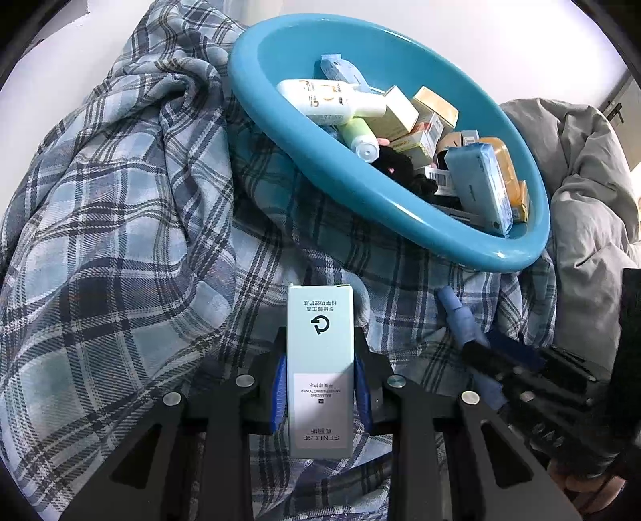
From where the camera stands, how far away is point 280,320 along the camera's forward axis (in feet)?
0.52

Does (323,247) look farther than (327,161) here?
Yes

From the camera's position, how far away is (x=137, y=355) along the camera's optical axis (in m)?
0.08

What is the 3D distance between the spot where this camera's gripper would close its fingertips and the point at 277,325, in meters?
0.04

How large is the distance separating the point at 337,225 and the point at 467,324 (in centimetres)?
12.9

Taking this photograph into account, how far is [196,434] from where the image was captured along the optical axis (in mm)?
62

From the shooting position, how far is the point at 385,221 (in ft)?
0.35

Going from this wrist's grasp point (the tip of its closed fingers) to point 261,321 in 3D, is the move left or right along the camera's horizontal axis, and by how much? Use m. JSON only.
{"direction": "left", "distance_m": 0.039}

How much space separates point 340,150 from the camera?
0.10m

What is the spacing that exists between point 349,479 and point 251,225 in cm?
19.5

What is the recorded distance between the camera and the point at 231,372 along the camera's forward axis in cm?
13.7

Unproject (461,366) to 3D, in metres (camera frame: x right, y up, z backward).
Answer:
(0.113, -0.076, -0.162)

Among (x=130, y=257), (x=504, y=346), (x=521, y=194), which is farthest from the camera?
(x=521, y=194)

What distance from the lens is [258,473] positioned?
9.5cm

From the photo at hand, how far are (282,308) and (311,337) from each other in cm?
6.7

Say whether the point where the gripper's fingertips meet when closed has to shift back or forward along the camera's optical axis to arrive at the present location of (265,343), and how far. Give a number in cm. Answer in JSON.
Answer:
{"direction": "forward", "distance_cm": 2.6}

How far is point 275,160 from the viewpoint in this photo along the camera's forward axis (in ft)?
0.60

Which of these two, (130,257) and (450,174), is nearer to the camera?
(130,257)

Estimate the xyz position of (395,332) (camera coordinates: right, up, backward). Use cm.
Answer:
(5.6, -4.6, -17.5)

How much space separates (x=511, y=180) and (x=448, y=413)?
0.632 ft

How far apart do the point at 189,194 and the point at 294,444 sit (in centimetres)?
14.9

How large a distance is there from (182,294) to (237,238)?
2.40 inches

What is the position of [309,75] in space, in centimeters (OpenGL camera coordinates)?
(-1.2, 22.7, -22.1)

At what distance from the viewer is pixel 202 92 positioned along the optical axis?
0.14 meters

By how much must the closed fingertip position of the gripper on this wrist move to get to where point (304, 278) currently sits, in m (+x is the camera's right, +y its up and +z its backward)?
(-0.010, 0.030, -0.029)

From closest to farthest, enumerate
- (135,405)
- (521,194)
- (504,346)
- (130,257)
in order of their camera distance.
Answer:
1. (135,405)
2. (130,257)
3. (504,346)
4. (521,194)
